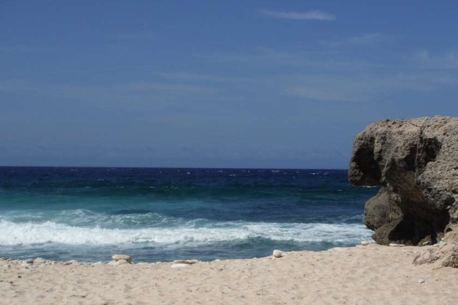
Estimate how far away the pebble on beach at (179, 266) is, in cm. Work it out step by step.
Endpoints: (170, 265), (190, 265)
Physical span ≈ 34.9 cm
Span in the image = 190 − 170 = 20 px
Focal length ≈ 460 px
Distance from the camera = focal length × physical span / span in the image = 460 × 34.9 / 20 = 802.7 cm
